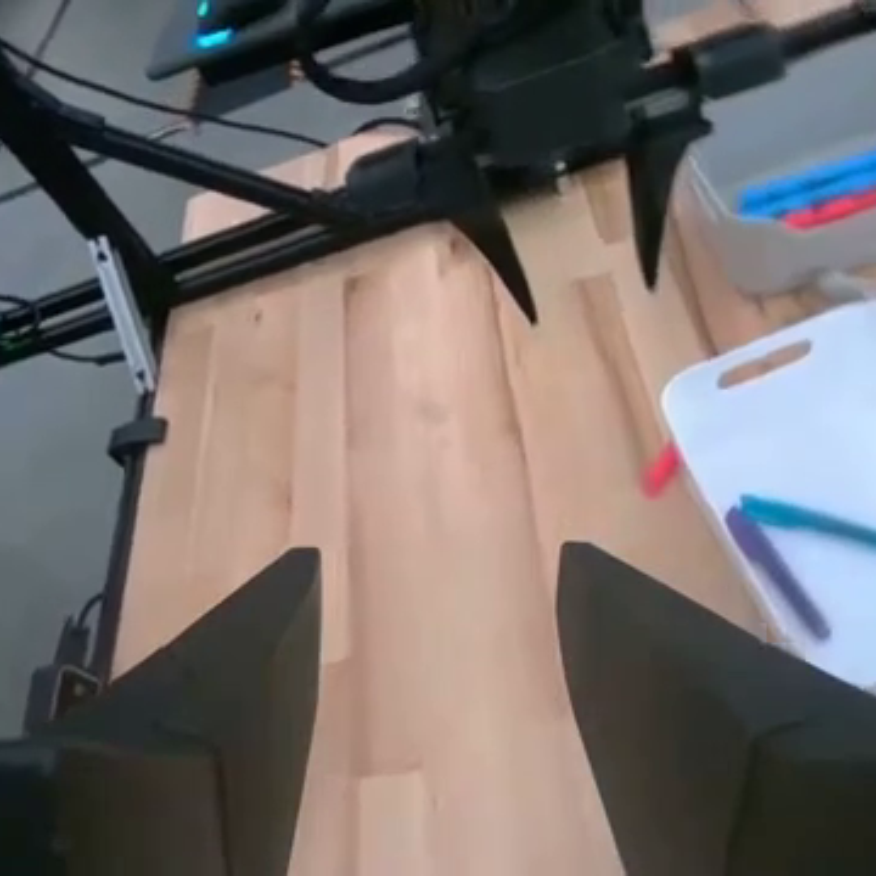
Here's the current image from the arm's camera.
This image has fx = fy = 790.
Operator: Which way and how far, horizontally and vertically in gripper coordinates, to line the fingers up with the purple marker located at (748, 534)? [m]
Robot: Right 0.217 m; down 0.162 m.
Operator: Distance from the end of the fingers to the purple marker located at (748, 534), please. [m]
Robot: Approx. 0.425 m.
